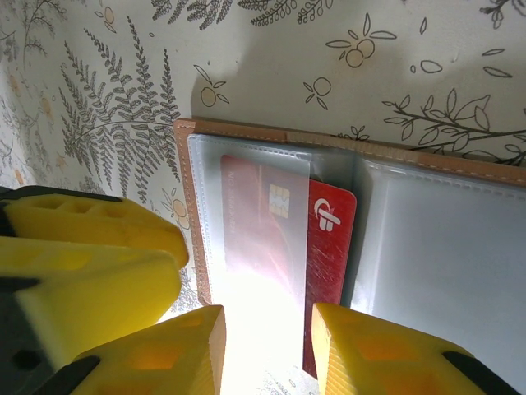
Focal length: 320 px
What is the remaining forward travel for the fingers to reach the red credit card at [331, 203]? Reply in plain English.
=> The gripper's remaining advance to be level with the red credit card at [331, 203] is 1.8 centimetres.
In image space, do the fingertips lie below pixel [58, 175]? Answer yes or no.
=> Yes.
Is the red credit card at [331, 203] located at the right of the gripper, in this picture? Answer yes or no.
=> Yes.
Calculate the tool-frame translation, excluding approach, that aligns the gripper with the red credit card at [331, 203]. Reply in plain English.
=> To center the red credit card at [331, 203] on the tool axis, the gripper moves 1.9 centimetres to the right and 2.9 centimetres up.
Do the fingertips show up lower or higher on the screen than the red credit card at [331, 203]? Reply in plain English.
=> The fingertips are lower in the image.
